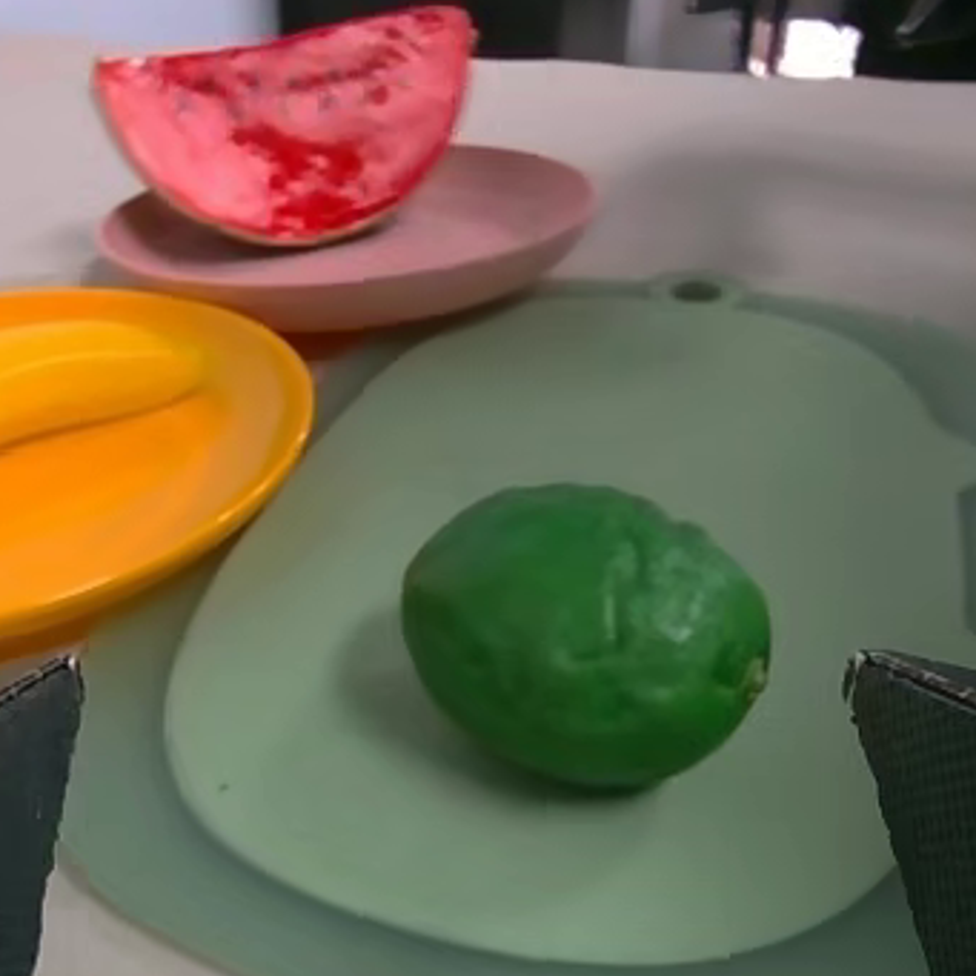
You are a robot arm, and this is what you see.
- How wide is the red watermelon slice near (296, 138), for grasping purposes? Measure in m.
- 0.078 m.
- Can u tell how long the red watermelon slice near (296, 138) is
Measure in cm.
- 13.3 cm.
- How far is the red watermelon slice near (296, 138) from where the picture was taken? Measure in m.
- 0.438 m.
